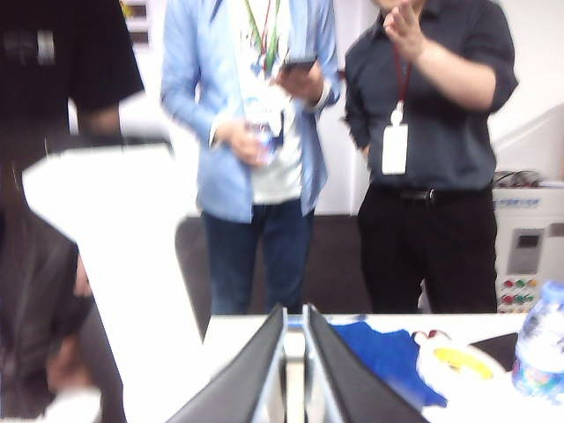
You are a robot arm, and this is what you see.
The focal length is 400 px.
Give the depth of the spot at pixel (345, 232) relative to the camera. Measure in meters.
Answer: 3.201 metres.
Distance from the blue cloth located at (388, 352) to the spot at pixel (345, 232)? Measure in meters.
Answer: 2.606 metres.
how far between the spot at pixel (328, 193) and the spot at pixel (239, 77)
Measure in meters.
Answer: 2.604 metres.
